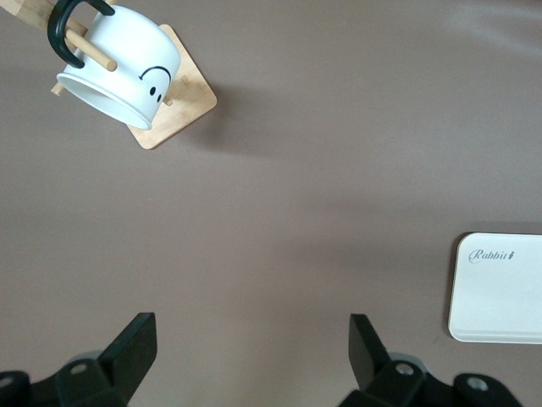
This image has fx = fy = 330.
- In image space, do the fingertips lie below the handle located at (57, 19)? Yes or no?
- yes
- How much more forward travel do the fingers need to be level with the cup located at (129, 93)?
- 152 mm
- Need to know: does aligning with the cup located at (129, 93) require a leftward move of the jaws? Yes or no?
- yes
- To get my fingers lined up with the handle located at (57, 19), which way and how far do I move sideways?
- 167 mm left
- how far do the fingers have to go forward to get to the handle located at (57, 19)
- 121 mm
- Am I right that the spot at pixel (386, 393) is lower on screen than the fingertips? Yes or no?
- yes
